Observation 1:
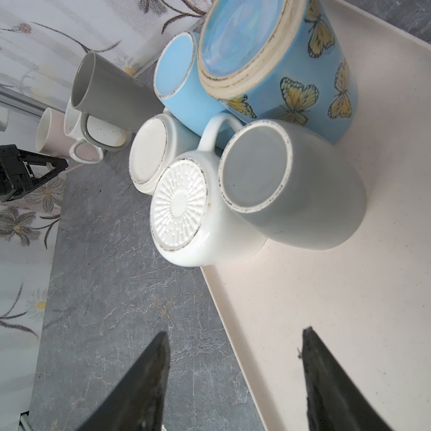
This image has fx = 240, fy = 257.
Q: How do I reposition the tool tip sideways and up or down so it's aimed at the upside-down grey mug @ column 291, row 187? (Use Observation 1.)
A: right 3 cm / up 4 cm
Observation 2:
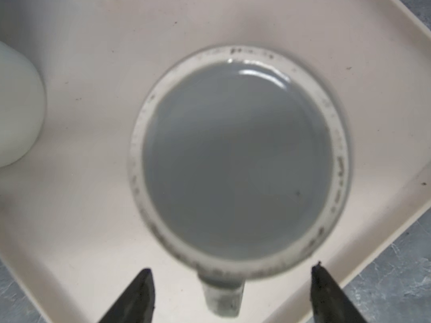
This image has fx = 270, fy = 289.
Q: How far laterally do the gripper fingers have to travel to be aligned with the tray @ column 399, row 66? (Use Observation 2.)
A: right 10 cm
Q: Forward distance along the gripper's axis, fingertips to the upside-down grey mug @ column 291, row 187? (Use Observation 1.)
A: 5 cm
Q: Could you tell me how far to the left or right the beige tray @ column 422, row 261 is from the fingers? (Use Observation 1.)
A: right 13 cm
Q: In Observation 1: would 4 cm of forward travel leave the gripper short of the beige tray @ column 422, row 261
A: yes
